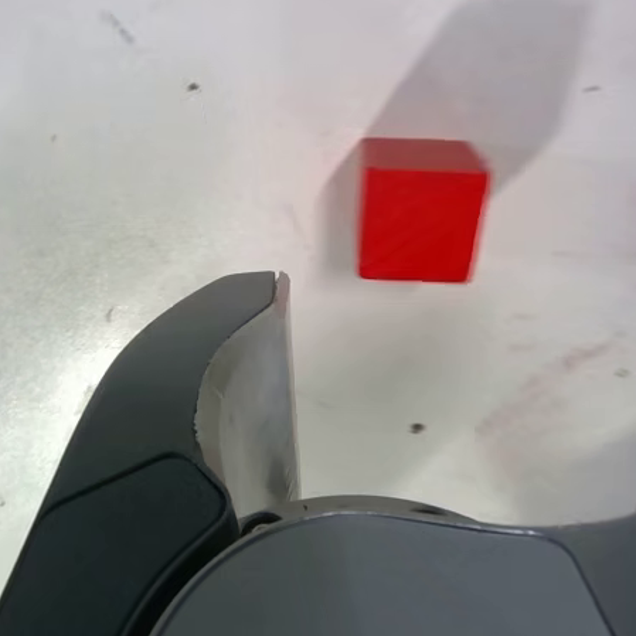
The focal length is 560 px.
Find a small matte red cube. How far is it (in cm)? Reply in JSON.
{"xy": [422, 184], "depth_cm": 17.3}
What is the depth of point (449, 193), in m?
0.174
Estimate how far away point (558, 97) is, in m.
0.192
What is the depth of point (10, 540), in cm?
37.3
